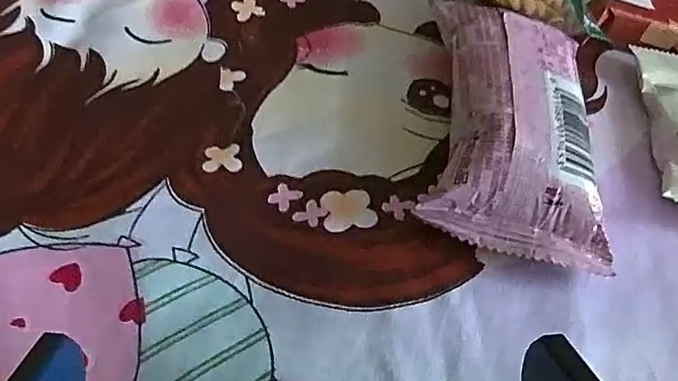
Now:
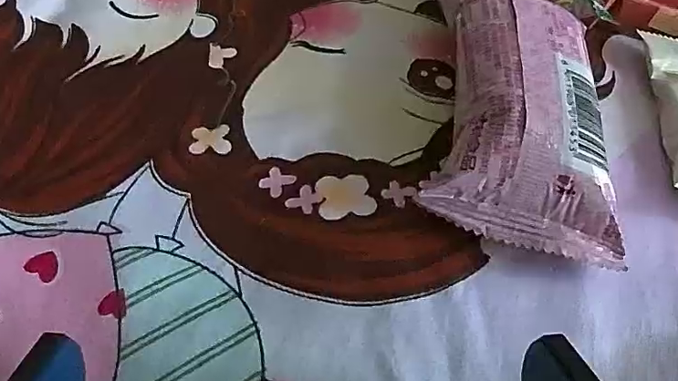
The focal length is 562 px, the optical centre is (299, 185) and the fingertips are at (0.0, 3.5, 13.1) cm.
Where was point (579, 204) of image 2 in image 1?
[567, 214]
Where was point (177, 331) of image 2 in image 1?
[193, 335]
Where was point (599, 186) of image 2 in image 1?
[586, 197]
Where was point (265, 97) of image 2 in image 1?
[273, 117]
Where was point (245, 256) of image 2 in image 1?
[255, 266]
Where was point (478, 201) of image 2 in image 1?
[472, 213]
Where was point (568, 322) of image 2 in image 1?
[561, 326]
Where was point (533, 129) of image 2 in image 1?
[522, 145]
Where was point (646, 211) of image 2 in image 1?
[636, 219]
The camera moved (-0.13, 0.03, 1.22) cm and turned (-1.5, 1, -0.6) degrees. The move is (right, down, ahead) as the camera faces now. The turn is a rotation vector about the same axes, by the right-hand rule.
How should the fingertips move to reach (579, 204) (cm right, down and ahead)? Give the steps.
Same point in image 1: (567, 214)
Lens distortion: too large to triangulate
Estimated depth: about 14.2 cm
Right of the camera: about 7.8 cm
Down from the camera: about 0.5 cm
From the fingertips = (right, down, depth) - fingertips = (7.8, 0.5, 14.2) - (0.0, 3.5, 13.1) = (7.8, -3.0, 1.1) cm
Would closing now pinch that exact spot? no
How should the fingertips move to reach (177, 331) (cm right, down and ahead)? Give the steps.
Same point in image 1: (193, 335)
Lens distortion: too large to triangulate
Estimated depth: about 13.5 cm
Right of the camera: about -3.1 cm
Down from the camera: about 3.7 cm
From the fingertips = (right, down, depth) - fingertips = (-3.1, 3.7, 13.5) - (0.0, 3.5, 13.1) = (-3.1, 0.2, 0.4) cm
Would closing now pinch that exact spot? maybe
